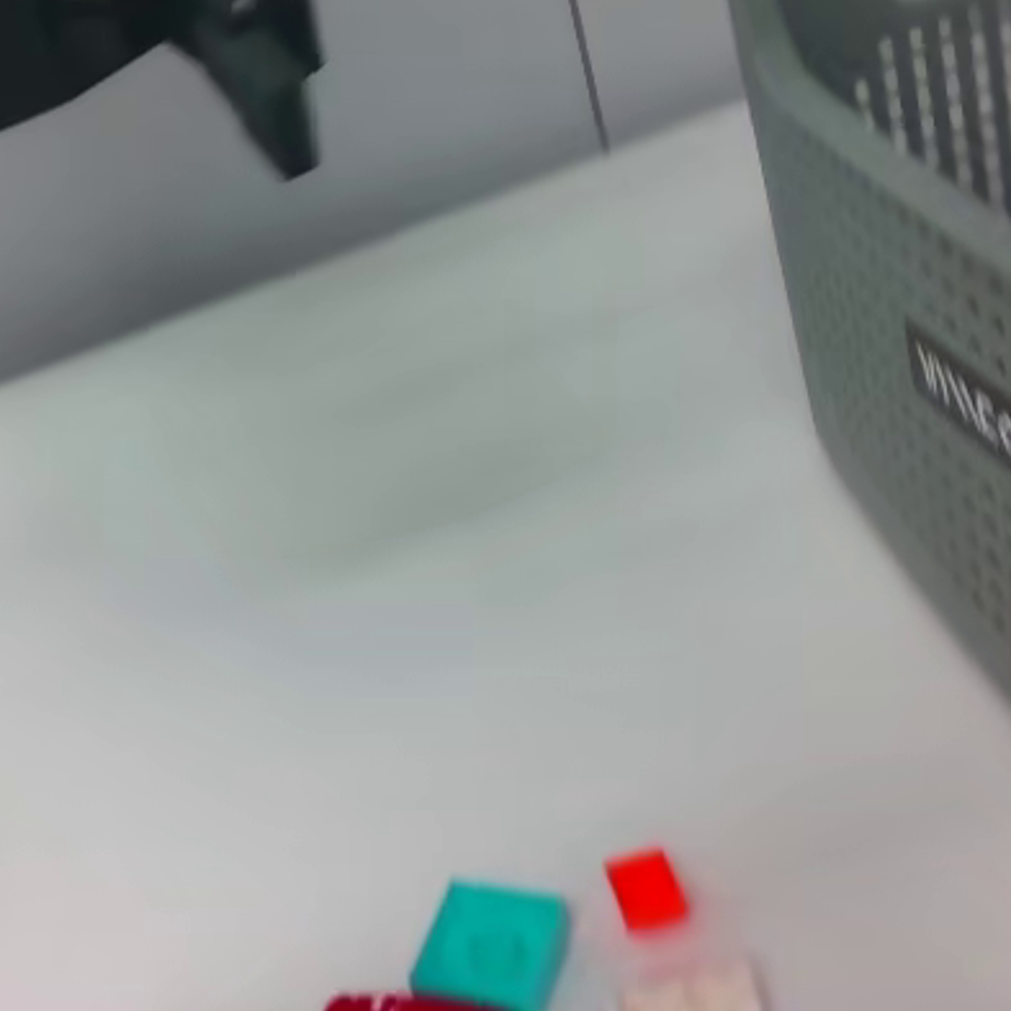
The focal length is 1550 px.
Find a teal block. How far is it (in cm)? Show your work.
Location: (495, 953)
Edge pixels: (433, 928), (558, 968)
Size in the image = sqrt((558 - 433)**2 + (968 - 928)**2) = 131 px
Physical size ~ 3.2 cm
Distance from the camera = focal length * physical size / size in the image = 1550 * 3.2 / 131 = 37.9 cm
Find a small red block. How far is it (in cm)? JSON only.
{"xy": [649, 891], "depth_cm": 37.8}
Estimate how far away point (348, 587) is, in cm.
53.7
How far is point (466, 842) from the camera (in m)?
0.423
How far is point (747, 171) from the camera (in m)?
0.706
